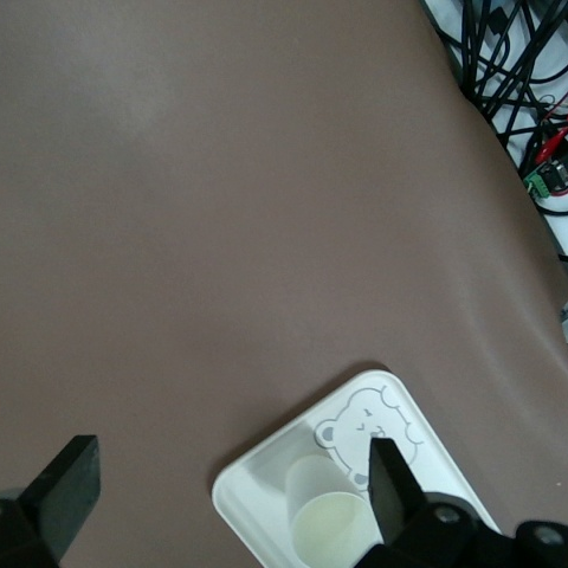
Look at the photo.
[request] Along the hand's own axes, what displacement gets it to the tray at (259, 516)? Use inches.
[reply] Right by 0.3 in, down by 7.6 in and forward by 11.1 in.
